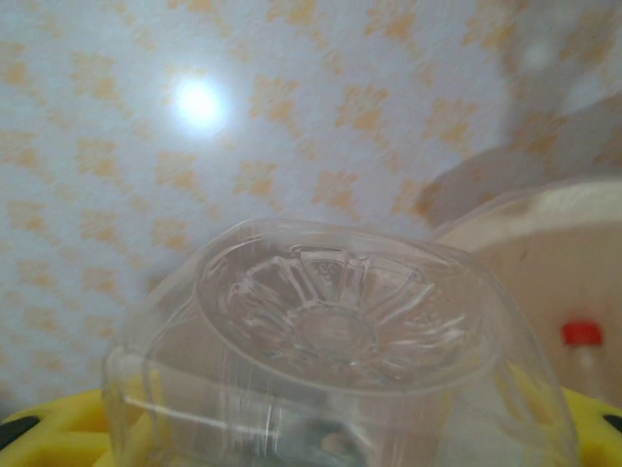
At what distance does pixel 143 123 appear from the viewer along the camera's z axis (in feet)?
1.378

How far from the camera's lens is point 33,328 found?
59.3cm

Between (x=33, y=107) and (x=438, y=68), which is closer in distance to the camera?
(x=438, y=68)

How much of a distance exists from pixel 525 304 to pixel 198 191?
0.368 metres

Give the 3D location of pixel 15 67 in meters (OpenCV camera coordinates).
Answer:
(-0.319, -0.173, 0.401)

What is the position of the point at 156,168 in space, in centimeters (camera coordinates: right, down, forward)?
(-18.6, -7.2, 44.6)

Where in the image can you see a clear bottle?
(330, 361)

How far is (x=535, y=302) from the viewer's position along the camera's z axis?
1.119 ft

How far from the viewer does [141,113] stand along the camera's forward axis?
41.5 cm

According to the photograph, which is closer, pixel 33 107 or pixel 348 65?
pixel 348 65

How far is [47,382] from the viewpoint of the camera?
0.658m

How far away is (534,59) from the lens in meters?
0.362

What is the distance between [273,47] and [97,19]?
0.177 meters

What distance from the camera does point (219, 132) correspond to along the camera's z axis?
1.378 feet

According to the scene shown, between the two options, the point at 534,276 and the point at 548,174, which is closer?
the point at 534,276

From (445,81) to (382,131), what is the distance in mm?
78

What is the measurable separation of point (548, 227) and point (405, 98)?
18.3 cm

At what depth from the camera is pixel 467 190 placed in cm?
43.2
